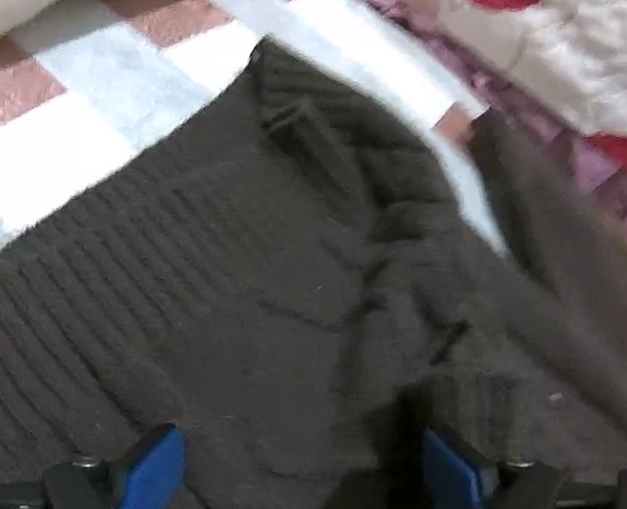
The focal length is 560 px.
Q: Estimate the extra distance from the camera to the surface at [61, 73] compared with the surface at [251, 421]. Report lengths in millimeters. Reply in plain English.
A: 61 millimetres.
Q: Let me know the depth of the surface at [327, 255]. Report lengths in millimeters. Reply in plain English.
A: 242 millimetres or so.
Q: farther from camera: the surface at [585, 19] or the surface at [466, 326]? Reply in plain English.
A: The surface at [585, 19] is further.
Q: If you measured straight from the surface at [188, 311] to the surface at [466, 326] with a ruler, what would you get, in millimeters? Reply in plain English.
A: My estimate is 107 millimetres.
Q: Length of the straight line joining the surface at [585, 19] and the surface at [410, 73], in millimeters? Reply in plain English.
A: I'd say 155 millimetres.
